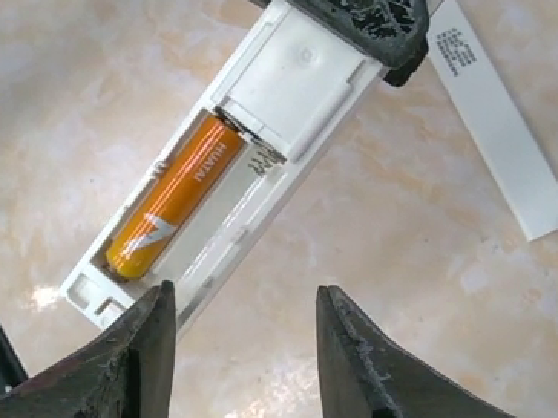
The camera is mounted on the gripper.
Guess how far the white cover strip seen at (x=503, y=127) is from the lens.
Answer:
36.6 cm
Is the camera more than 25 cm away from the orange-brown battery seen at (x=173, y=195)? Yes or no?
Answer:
No
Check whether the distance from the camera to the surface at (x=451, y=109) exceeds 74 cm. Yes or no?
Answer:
No
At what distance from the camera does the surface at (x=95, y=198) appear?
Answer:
41.5 cm
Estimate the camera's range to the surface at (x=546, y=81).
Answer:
36.7 cm
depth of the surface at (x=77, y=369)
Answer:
9.5 cm
